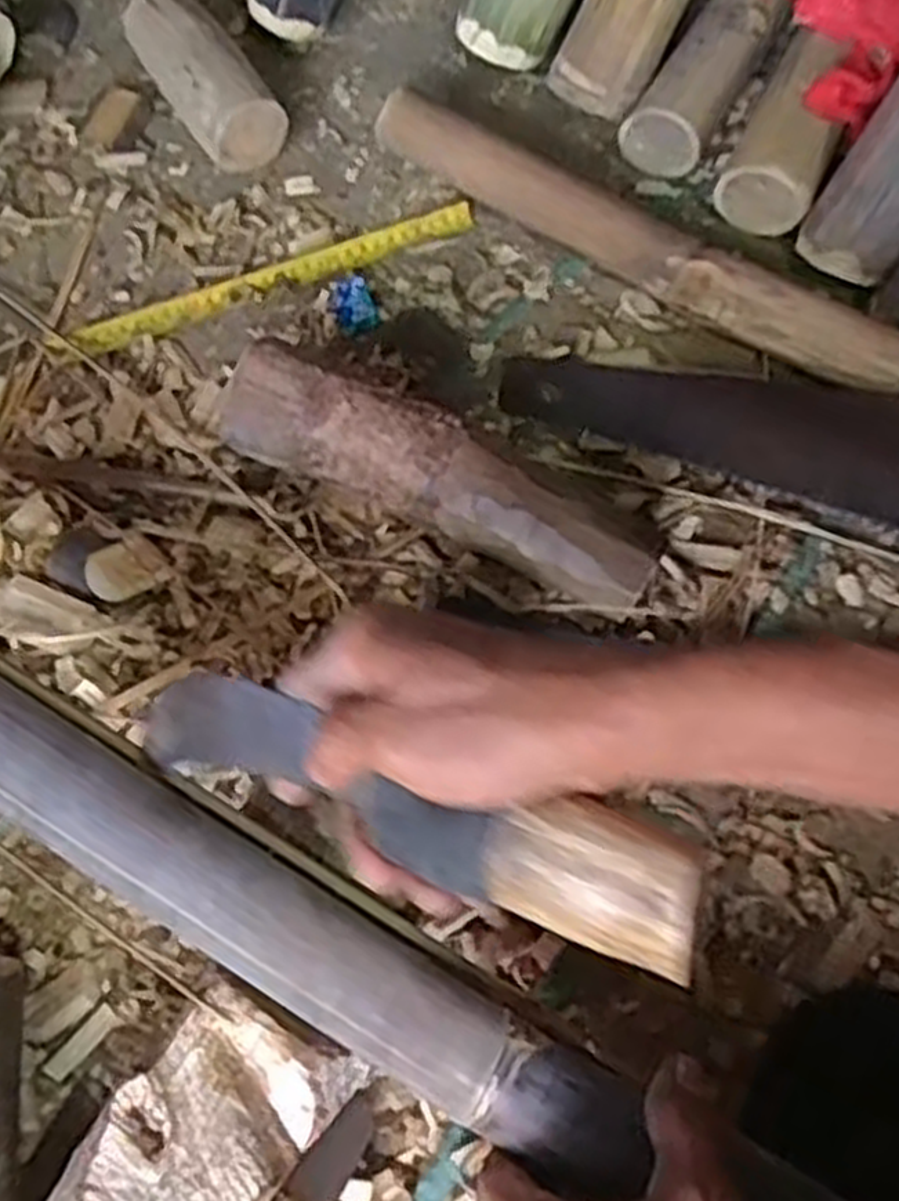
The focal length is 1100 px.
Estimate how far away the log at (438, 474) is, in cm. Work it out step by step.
Edges: (228, 383), (653, 568)
Real span ≈ 25.6 cm
Span in pixels = sqrt((653 - 228)^2 + (568 - 383)^2) = 464 px
Depth = focal length * real span / span in pixels = 1100 * 25.6 / 464 = 60.7 cm
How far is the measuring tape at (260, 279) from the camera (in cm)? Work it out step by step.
Edges: (66, 349), (472, 214)
Real span ≈ 28.6 cm
Span in pixels = sqrt((472 - 66)^2 + (349 - 214)^2) = 428 px
Depth = focal length * real span / span in pixels = 1100 * 28.6 / 428 = 73.5 cm
